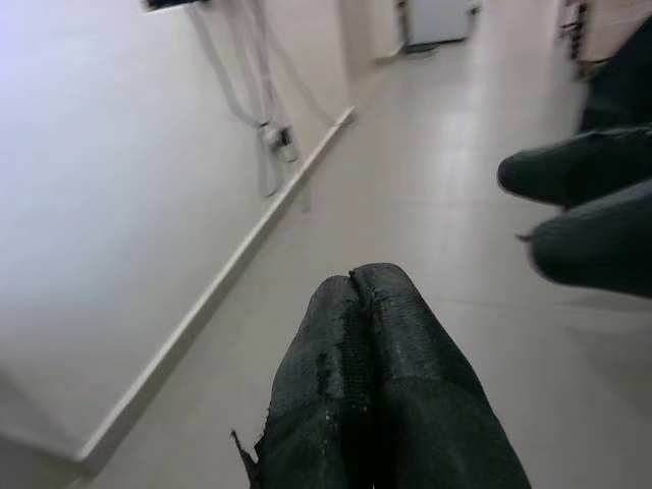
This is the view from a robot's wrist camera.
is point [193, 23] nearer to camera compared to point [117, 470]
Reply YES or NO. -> NO.
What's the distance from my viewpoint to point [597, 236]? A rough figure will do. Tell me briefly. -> The depth of point [597, 236] is 4 inches.
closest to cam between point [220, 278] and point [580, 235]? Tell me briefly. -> Of point [220, 278] and point [580, 235], the camera is closer to point [580, 235].
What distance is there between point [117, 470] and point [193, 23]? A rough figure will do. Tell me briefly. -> The distance of point [117, 470] from point [193, 23] is about 43 inches.
